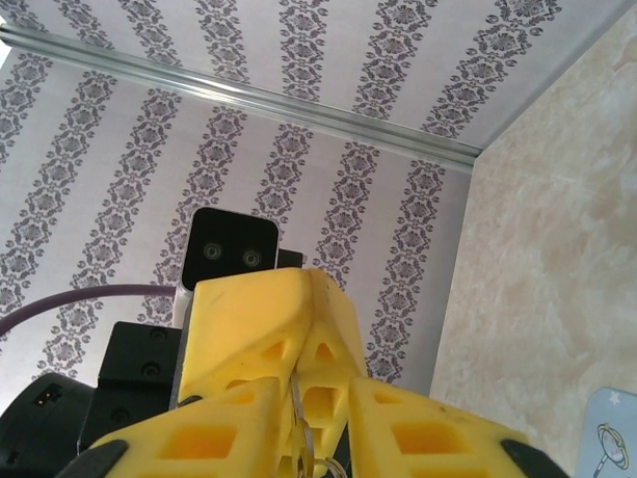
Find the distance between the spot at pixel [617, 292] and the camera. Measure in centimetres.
31.1 centimetres
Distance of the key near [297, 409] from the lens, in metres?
0.100 metres
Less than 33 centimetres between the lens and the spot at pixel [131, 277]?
nope
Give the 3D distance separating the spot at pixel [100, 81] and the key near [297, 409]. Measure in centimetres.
89.8 centimetres
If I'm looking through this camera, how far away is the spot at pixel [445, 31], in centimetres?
54.0 centimetres
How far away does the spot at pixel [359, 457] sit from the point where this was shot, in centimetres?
7.3 centimetres
